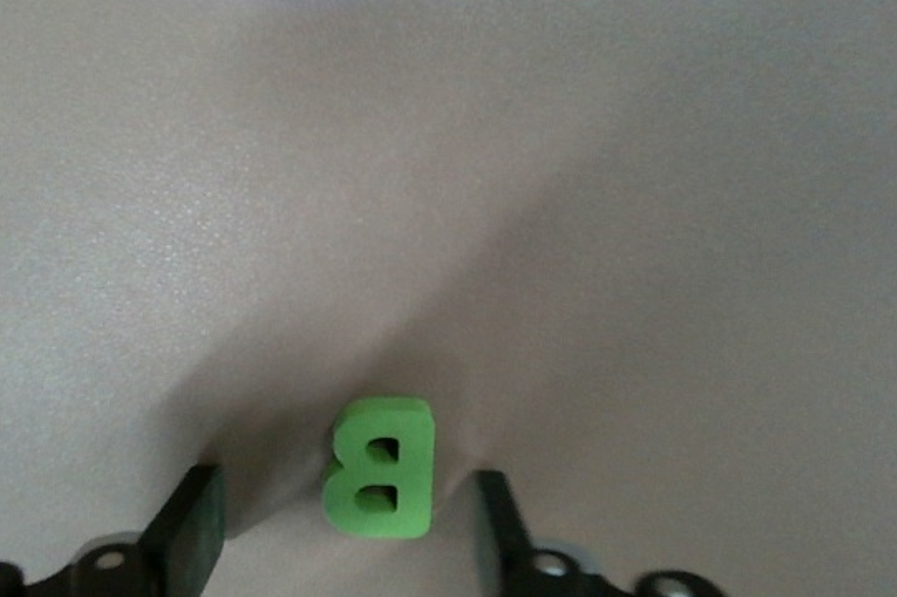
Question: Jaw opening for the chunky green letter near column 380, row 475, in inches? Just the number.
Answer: 1

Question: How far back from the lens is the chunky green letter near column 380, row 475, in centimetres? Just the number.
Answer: 14

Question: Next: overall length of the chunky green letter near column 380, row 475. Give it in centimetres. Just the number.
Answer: 3

